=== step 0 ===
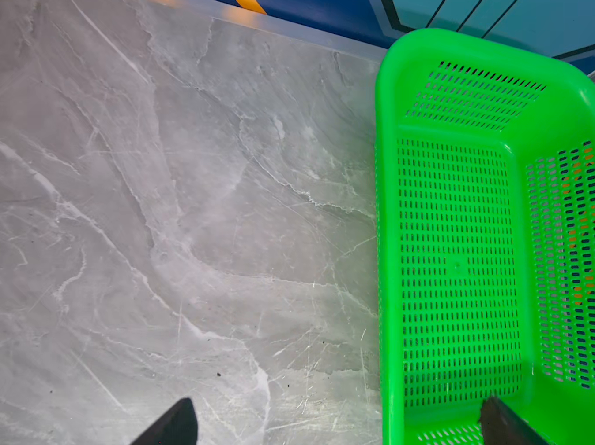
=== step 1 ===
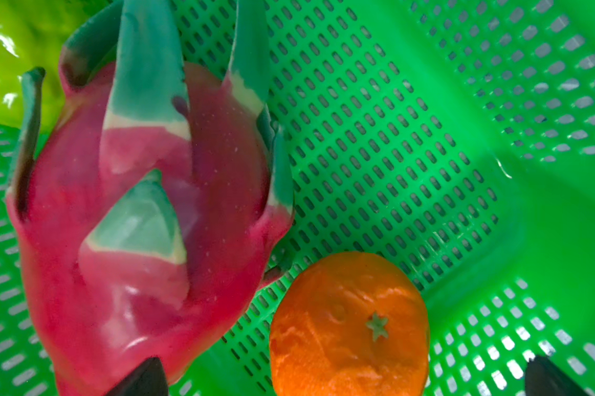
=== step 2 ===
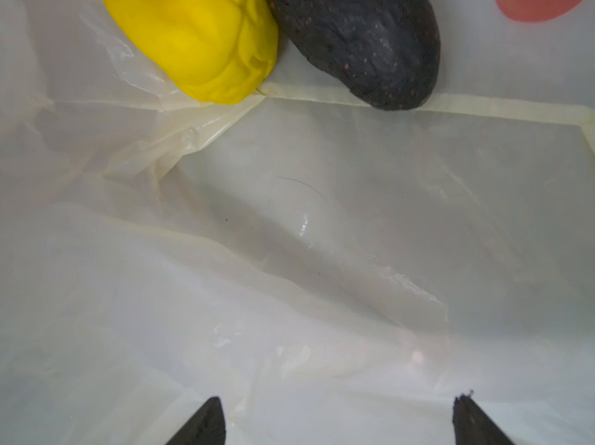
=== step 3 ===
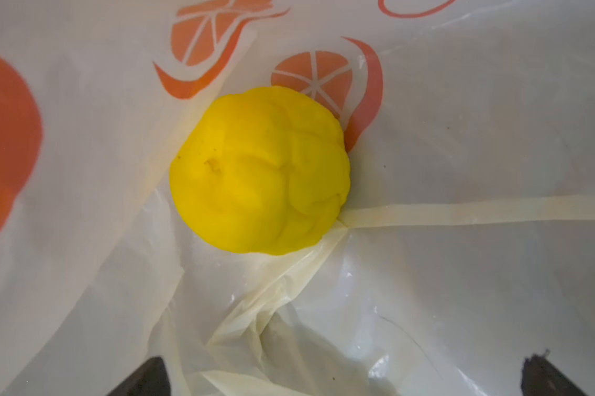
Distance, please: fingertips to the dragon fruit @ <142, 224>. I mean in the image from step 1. 2.6 in
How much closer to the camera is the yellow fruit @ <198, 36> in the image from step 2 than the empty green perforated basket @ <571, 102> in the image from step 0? 7.3 in
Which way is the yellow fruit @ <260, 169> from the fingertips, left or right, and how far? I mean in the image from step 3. left: 1.2 in
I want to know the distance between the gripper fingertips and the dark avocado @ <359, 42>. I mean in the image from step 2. 5.1 in
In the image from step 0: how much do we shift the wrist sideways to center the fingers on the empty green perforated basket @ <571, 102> right: 9.6 in
